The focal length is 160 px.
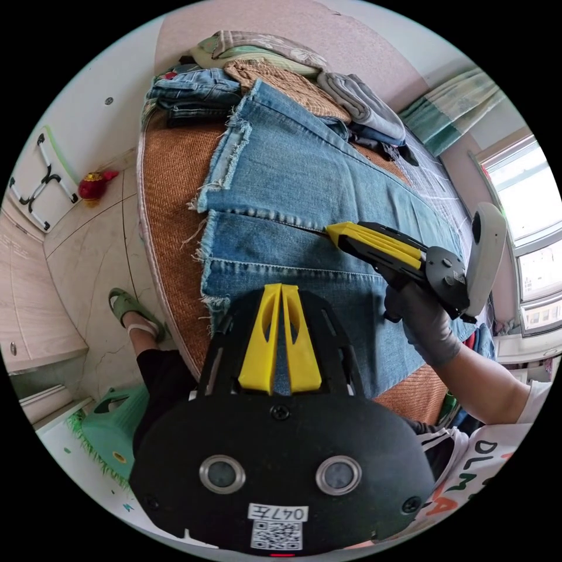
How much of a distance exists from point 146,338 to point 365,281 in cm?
81.1

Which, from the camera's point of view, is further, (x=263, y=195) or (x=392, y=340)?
(x=392, y=340)

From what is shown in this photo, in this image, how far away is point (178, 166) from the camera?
20.8 centimetres

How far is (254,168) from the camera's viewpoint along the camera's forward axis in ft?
0.800

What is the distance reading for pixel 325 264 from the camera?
266mm

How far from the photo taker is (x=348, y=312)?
0.273 metres

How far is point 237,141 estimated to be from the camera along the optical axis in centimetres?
23.6

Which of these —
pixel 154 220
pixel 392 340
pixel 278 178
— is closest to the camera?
pixel 154 220

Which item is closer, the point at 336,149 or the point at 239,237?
the point at 239,237

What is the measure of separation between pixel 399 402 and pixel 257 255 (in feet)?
1.663

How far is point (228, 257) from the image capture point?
0.212m

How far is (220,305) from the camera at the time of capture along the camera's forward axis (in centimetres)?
20.6

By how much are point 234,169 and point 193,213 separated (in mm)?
104

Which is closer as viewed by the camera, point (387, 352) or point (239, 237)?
point (239, 237)

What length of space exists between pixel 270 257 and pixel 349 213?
20.7 centimetres

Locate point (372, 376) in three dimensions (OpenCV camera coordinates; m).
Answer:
(0.178, 0.182, 0.275)

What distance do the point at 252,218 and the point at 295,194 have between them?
0.101 meters

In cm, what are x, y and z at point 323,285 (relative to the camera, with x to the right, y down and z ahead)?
(6.4, 0.0, 26.0)

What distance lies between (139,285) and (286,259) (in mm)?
931

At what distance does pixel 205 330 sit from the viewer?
20.7 centimetres

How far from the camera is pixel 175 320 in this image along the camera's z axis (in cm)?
19.8

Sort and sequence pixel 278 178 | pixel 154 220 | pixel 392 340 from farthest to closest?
pixel 392 340 > pixel 278 178 > pixel 154 220

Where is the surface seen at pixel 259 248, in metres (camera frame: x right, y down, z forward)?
(-0.034, -0.053, 0.229)
